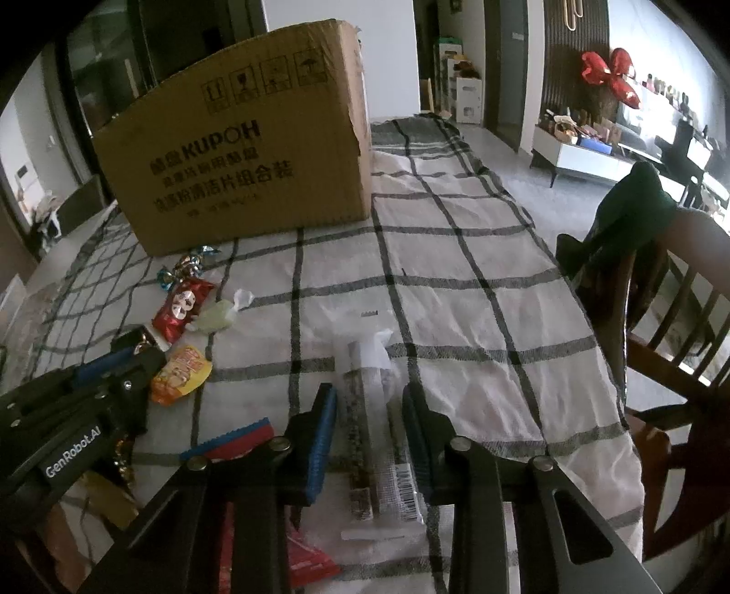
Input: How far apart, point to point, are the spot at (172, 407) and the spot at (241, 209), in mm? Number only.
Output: 147
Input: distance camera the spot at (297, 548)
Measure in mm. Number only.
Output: 76
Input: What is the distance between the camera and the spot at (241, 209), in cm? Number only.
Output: 18.8
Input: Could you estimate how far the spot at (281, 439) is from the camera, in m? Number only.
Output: 0.076
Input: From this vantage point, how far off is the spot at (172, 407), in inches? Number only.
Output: 5.1
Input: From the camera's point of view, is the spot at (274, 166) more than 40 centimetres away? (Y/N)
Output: N
